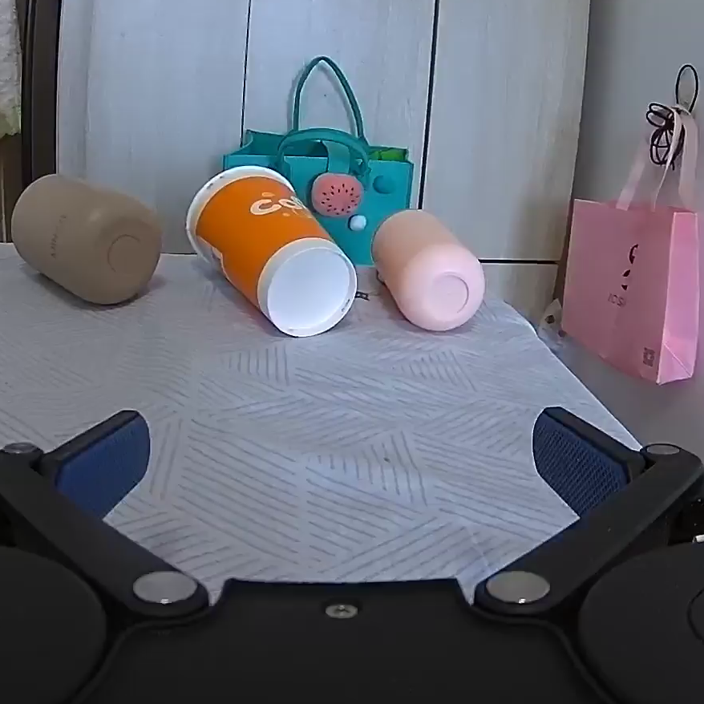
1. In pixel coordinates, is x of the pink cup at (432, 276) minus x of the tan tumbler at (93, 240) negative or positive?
Positive.
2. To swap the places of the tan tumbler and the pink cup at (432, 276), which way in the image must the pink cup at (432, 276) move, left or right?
Left.
